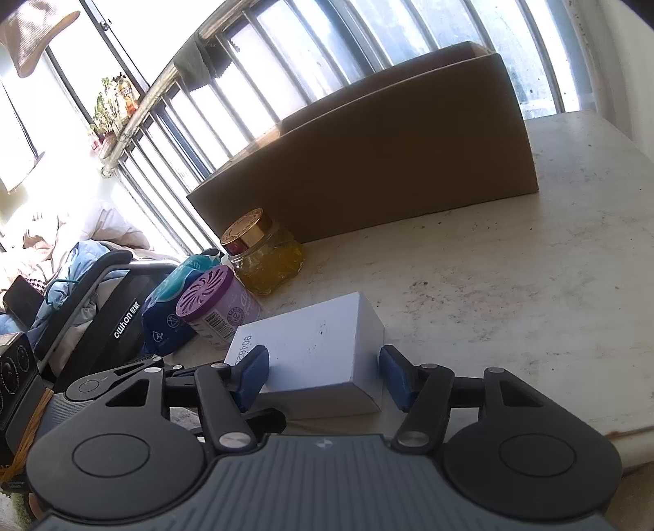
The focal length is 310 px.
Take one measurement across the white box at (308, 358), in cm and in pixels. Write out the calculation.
True span ≈ 5.6 cm
Opposite edges: (294, 310), (325, 416)
Span in pixels = √((325 − 294)² + (416 − 310)²) = 110 px
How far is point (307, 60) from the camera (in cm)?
63.6
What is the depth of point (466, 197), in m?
0.231
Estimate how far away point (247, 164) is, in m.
0.285
